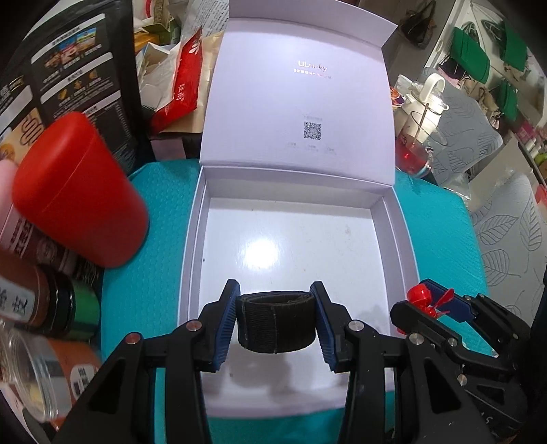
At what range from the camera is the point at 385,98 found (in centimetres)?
20.0

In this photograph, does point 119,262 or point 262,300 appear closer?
point 262,300

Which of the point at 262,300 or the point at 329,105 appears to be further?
the point at 329,105

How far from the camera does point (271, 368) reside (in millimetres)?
170

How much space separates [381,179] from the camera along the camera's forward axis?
0.215m

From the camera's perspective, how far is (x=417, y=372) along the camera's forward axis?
0.150 feet

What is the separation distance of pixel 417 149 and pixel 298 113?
8.89 inches

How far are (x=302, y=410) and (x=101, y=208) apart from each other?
26.7 centimetres

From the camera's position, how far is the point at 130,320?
0.169 metres

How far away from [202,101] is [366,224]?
24.9 centimetres

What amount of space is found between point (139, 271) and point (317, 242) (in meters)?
0.203

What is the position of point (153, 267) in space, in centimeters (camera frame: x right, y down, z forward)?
(-12.8, 3.9, 19.8)

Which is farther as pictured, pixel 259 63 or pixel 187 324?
pixel 259 63

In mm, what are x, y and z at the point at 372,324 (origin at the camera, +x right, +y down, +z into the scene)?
(113, 105, 199)

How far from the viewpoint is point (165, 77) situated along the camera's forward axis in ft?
0.571

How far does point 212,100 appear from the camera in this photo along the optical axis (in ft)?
0.588

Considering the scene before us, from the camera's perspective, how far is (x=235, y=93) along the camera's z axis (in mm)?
181

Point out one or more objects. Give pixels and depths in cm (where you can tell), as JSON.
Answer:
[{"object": "rolled black strap", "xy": [276, 323], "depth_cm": 8.9}, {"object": "red canister", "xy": [79, 195]}, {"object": "open white box", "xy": [393, 219], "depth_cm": 21.8}]
